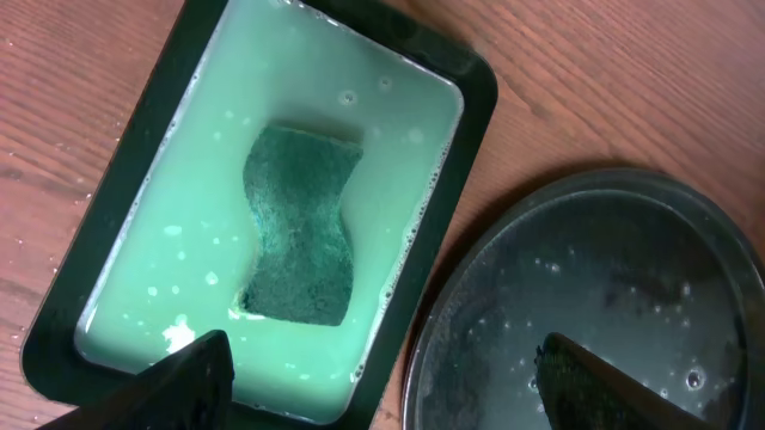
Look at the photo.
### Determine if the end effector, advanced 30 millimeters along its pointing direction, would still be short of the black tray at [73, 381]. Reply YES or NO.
YES

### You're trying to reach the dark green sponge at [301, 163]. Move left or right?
left

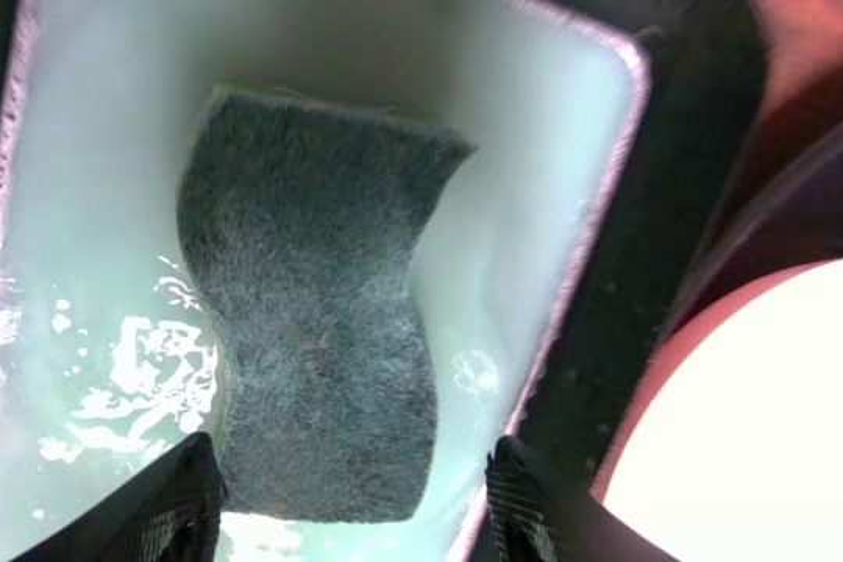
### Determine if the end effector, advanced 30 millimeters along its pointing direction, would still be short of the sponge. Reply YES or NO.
YES

